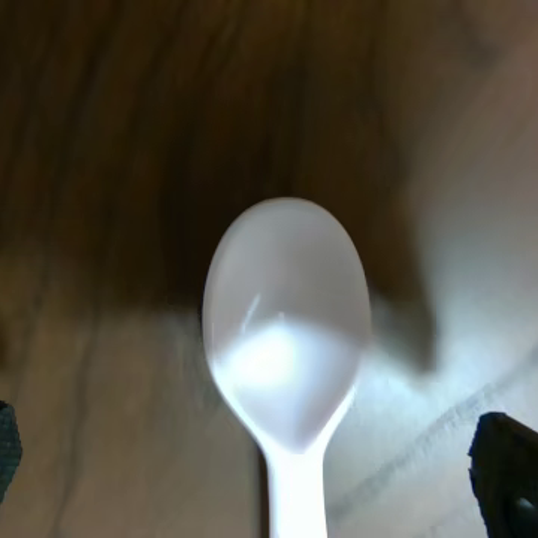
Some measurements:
the white handle depth: 11 centimeters
the white handle lateral side: right
Tool tip up/down in camera frame to the white handle: down
